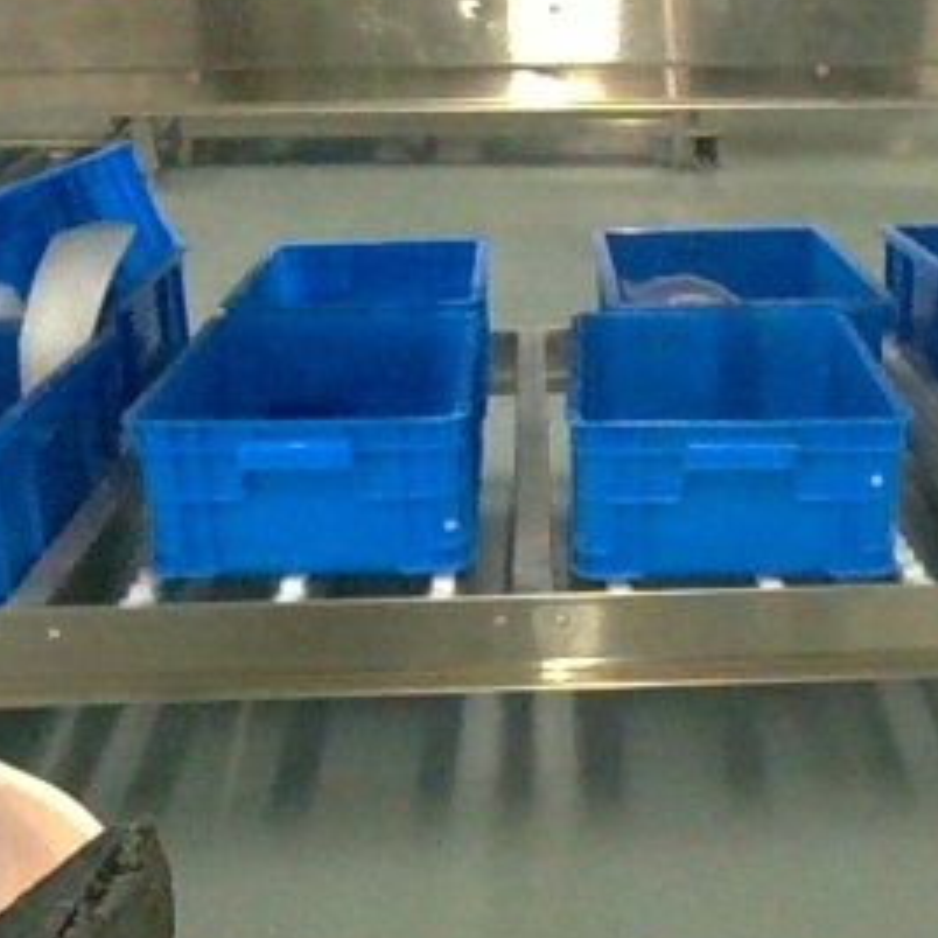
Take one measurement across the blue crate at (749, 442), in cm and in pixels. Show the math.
Actual size ~ 30.4 cm
Edges: (572, 442), (901, 442)
Size in pixels = 901 - 572 = 329 px
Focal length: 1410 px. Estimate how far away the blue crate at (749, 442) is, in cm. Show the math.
Distance from the camera = focal length * actual size / size in pixels = 1410 * 30.4 / 329 = 130.3 cm
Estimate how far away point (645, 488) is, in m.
1.319
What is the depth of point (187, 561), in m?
1.355
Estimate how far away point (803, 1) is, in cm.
101.1
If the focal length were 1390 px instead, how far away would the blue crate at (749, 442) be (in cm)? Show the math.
Distance from the camera = focal length * actual size / size in pixels = 1390 * 30.4 / 329 = 128.4 cm
